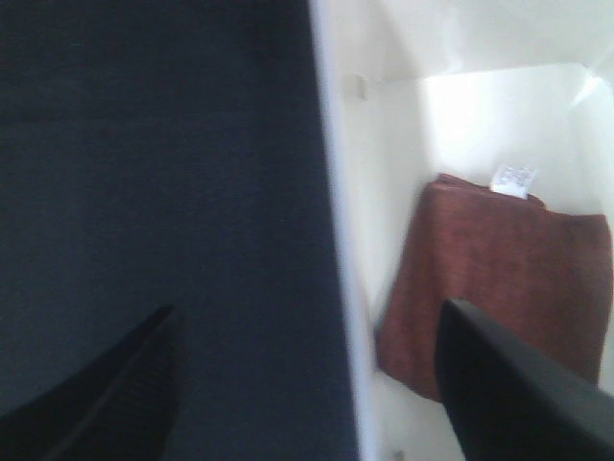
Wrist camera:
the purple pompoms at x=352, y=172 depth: Not in this picture.
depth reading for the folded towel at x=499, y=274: 15.0 inches.
